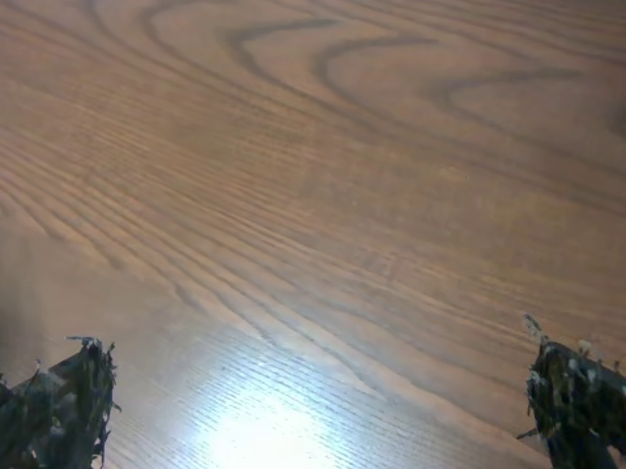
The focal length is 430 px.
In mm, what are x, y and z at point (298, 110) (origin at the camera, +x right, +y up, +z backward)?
(-13, 111, -379)

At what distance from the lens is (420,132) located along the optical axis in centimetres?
34.7

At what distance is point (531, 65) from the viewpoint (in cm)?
32.8

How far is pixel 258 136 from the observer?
1.269 ft

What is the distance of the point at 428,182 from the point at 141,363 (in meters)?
0.307

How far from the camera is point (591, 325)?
0.300m

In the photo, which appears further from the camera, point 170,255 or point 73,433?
point 170,255

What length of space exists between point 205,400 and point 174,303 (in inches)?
3.60

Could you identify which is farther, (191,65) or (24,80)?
(24,80)

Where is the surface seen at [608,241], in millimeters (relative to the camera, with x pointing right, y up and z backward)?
(211, -5, -303)

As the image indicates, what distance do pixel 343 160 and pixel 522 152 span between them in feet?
0.459

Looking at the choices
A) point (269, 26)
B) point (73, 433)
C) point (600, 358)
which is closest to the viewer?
point (73, 433)

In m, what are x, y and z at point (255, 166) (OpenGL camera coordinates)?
(-0.052, 0.062, -0.385)

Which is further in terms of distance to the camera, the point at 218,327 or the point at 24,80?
the point at 24,80

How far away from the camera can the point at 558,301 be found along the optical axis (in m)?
0.308

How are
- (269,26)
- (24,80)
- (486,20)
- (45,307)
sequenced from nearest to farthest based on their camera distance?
(486,20) < (269,26) < (45,307) < (24,80)

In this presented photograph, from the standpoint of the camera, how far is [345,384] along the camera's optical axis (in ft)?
1.128

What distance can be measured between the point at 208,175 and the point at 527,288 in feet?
0.939

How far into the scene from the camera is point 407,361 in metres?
0.332

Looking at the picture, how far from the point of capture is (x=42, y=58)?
0.470 metres

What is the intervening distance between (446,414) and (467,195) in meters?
0.169

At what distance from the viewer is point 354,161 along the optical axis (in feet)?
1.181

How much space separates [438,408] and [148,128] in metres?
0.366
